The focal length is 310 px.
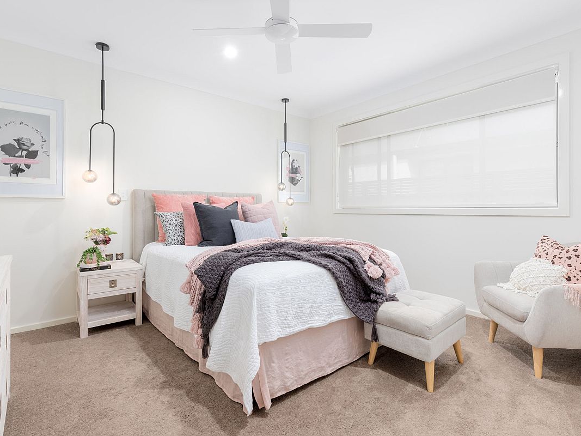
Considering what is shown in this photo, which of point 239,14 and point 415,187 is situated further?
point 415,187

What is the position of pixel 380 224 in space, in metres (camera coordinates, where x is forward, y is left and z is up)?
(4.01, -1.12, -0.08)

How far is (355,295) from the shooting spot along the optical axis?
2.06m

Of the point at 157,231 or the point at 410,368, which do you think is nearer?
the point at 410,368

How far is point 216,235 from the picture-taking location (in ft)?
9.40

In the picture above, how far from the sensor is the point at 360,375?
79.4 inches

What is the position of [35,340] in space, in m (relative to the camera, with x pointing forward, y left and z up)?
(2.46, 2.07, -0.99)

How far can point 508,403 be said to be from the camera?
175 centimetres

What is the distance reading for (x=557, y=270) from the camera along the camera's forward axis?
2.24 metres

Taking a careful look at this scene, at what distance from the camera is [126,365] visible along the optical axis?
2091 mm

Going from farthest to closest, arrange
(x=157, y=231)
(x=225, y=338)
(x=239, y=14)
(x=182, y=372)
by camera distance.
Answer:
1. (x=157, y=231)
2. (x=239, y=14)
3. (x=182, y=372)
4. (x=225, y=338)

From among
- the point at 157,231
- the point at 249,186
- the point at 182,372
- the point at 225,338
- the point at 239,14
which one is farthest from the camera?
the point at 249,186

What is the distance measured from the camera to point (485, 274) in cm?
259

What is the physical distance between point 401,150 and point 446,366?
8.21 ft

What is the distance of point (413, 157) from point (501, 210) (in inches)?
43.6

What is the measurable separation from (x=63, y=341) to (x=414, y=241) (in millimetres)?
3524

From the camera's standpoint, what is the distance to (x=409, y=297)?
2.22 meters

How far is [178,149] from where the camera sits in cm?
356

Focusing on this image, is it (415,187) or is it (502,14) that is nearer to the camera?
(502,14)

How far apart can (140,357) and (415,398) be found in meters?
1.82

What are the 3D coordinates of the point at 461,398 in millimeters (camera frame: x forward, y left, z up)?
(1792, -948, -1005)

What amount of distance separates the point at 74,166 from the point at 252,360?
2.57 meters

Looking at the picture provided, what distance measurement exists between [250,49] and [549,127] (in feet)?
8.94
